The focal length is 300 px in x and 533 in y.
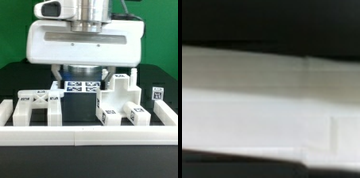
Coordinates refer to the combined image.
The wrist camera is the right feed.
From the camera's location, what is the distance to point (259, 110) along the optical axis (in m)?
0.159

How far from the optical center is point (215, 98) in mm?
162

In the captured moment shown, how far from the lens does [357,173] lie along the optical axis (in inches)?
7.52

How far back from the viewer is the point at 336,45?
17.1 cm

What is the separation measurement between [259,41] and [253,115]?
1.18 inches

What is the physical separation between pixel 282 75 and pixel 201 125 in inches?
1.75

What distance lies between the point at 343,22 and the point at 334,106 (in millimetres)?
32

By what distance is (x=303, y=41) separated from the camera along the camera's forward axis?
174 mm

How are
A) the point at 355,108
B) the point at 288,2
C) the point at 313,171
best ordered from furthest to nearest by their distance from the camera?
the point at 313,171, the point at 288,2, the point at 355,108

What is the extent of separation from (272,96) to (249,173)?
0.183 feet

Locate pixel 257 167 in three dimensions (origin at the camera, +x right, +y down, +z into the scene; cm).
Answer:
(-0.8, 2.9, 20.2)

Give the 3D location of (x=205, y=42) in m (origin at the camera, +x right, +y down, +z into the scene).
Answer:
(-0.038, -0.015, 0.184)

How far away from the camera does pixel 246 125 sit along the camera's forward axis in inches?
6.38

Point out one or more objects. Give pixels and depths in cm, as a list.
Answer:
- long low white border rail (305,110): 15.4 cm

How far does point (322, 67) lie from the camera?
170mm

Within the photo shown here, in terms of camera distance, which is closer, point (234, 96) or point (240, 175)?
point (234, 96)

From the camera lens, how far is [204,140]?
168mm

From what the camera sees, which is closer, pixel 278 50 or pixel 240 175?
pixel 278 50
